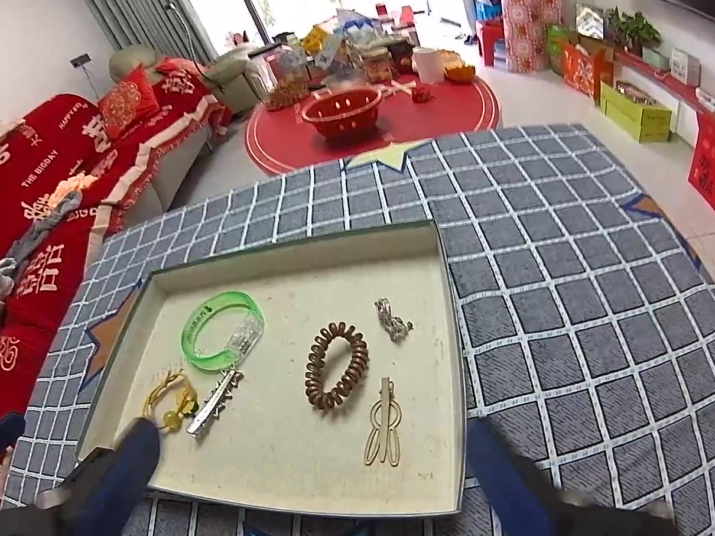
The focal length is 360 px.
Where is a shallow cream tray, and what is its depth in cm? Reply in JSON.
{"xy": [273, 451], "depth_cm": 22.8}
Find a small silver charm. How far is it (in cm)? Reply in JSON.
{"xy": [395, 326], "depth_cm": 24.3}
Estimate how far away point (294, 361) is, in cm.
26.6
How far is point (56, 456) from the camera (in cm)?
29.8
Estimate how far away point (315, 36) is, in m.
1.18
